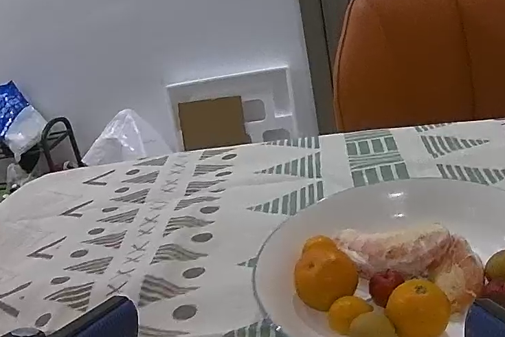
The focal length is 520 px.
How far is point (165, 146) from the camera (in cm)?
182.9
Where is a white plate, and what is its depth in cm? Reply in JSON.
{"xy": [495, 219], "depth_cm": 35.8}
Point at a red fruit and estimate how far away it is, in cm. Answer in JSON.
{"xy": [385, 281], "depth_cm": 32.3}
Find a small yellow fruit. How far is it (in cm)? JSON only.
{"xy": [346, 309], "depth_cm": 30.3}
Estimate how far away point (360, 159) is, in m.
0.54
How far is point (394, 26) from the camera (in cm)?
78.5
